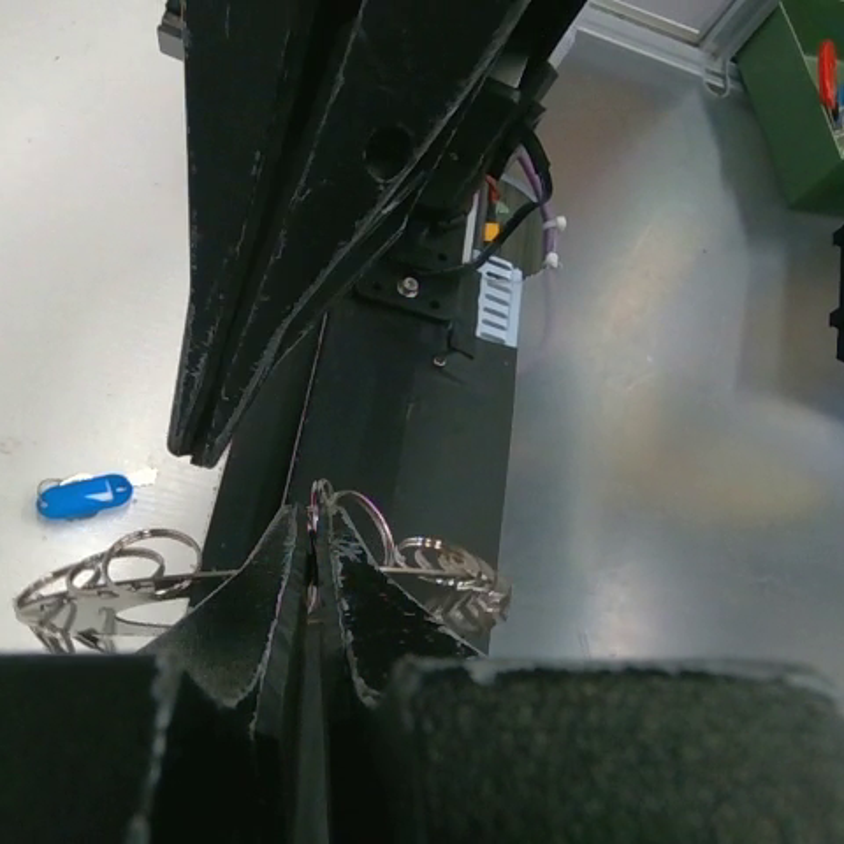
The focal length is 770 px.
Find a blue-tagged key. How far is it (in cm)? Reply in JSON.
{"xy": [71, 500], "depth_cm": 38.2}
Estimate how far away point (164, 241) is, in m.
0.470
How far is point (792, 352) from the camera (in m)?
0.568
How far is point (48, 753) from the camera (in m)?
0.031
